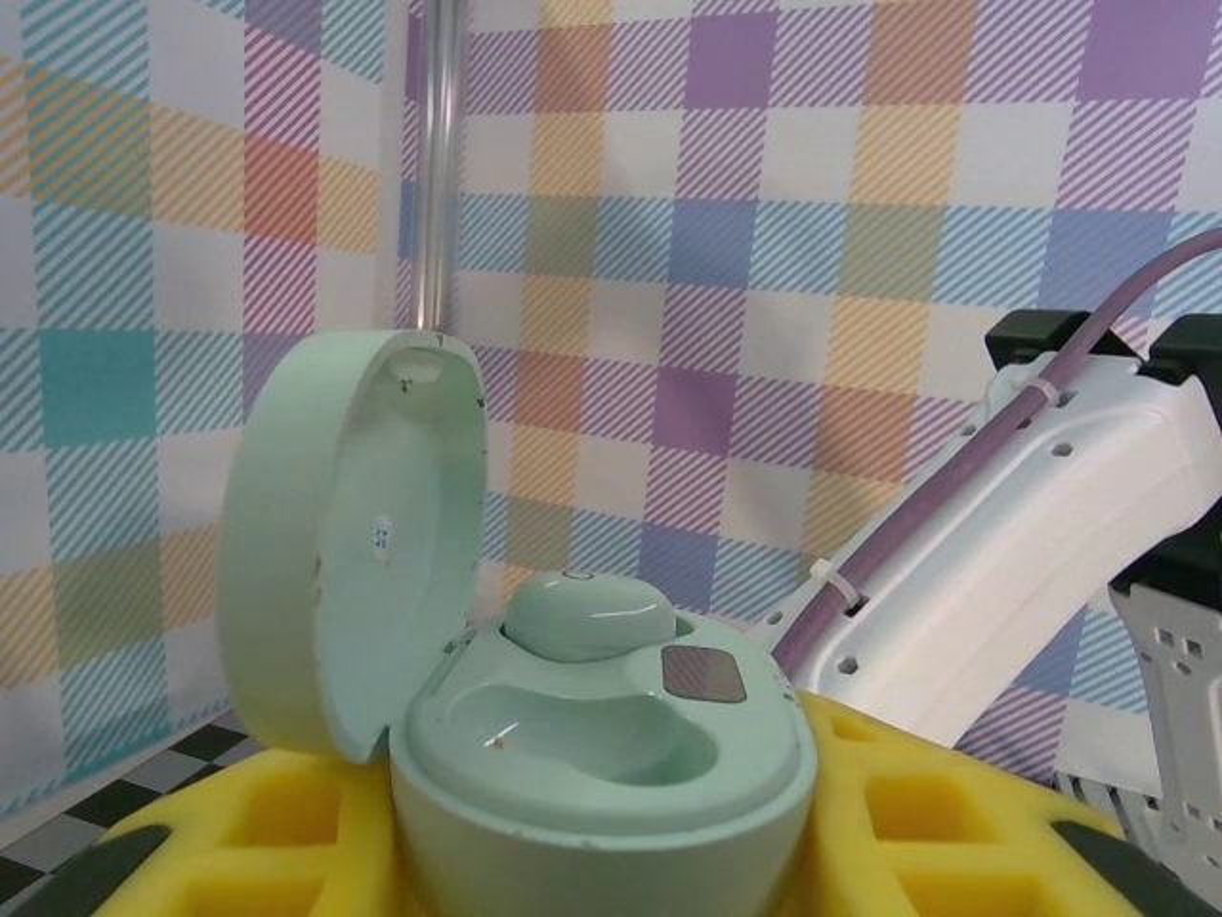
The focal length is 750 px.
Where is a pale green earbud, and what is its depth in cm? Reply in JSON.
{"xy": [566, 616], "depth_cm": 8.4}
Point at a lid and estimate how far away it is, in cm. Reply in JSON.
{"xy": [354, 497], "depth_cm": 7.2}
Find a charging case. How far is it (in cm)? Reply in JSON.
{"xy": [625, 736], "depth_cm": 7.0}
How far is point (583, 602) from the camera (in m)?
0.09
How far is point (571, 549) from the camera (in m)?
0.90
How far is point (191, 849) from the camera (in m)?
0.06
